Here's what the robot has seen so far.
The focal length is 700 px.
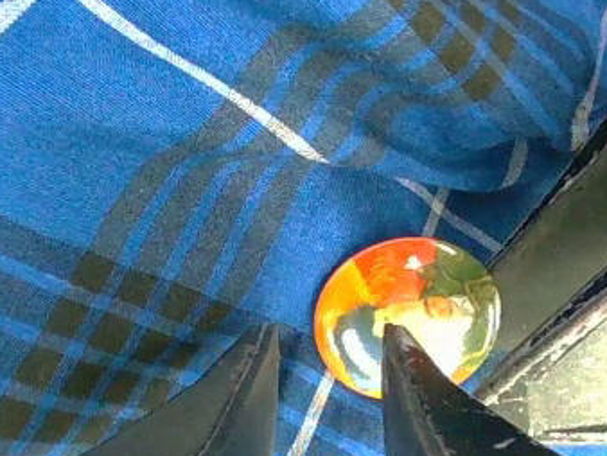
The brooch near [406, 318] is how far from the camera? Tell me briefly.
0.149 m from the camera.
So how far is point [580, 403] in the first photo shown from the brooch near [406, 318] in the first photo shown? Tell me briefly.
~0.038 m
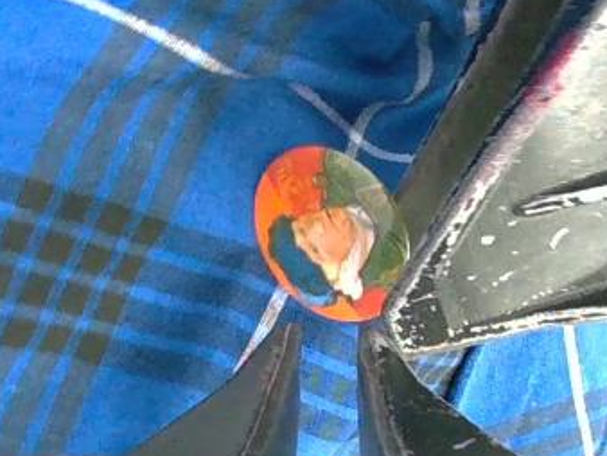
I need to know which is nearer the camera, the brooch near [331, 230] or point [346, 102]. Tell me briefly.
The brooch near [331, 230] is closest.
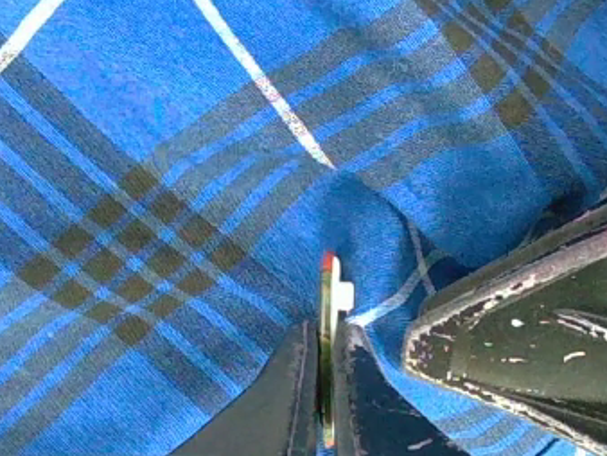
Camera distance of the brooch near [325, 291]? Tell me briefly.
It's about 0.140 m away.
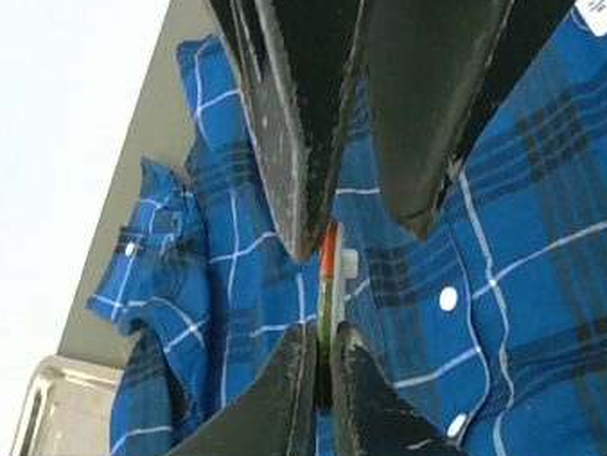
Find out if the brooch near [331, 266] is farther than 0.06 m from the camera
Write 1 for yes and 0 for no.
1
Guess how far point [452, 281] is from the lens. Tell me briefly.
Estimated at 0.372 m.
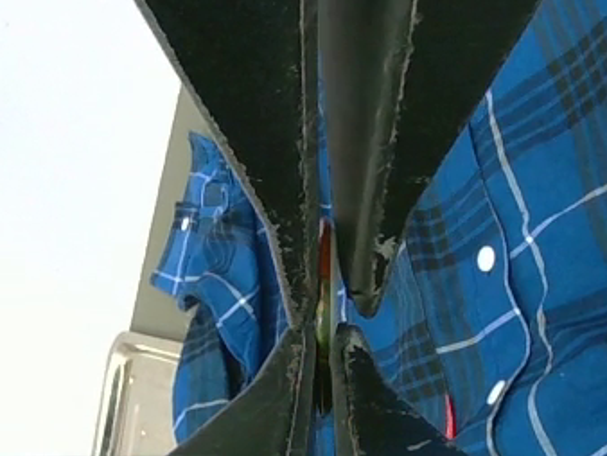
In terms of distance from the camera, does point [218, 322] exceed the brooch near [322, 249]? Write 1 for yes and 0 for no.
1
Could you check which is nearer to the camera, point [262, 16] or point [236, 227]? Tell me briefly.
I'd say point [262, 16].
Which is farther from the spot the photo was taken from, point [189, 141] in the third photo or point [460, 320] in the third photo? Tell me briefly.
It's point [189, 141] in the third photo.
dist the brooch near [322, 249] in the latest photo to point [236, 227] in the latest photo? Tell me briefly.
That's roughly 0.400 m.
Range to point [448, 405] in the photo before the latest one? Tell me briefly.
It's roughly 0.349 m from the lens.
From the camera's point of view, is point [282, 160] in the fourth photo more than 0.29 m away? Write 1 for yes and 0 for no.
0
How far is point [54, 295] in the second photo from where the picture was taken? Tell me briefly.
Approximately 0.158 m.
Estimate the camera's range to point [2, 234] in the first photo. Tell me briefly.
Somewhere near 0.129 m.
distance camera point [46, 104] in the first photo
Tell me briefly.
Around 0.124 m.
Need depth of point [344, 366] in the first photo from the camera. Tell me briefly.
About 0.156 m from the camera.
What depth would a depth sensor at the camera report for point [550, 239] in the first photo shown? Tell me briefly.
0.158 m, roughly.
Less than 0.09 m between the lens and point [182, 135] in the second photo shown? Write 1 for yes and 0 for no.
0
